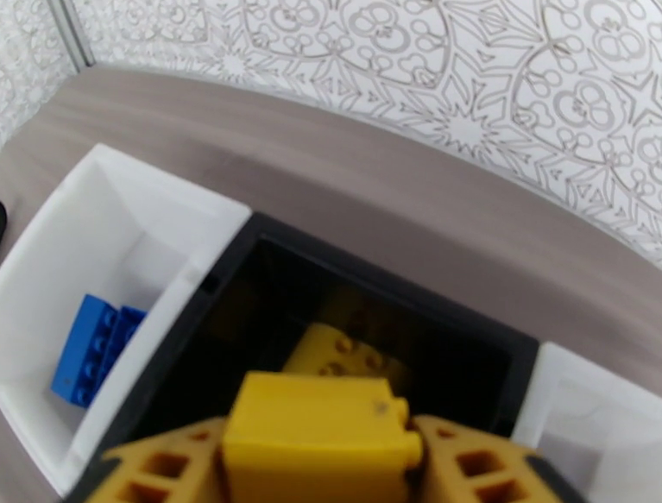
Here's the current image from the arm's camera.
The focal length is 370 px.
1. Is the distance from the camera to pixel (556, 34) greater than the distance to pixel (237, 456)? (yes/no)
yes
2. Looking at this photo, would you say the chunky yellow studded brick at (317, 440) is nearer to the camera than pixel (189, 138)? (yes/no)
yes
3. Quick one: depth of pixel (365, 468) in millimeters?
67 mm
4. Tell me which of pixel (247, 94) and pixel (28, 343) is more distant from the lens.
pixel (247, 94)
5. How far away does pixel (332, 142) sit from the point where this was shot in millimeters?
270 mm
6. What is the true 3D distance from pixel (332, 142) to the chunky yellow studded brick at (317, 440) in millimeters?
236 mm
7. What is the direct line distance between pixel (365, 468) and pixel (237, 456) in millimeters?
28 mm
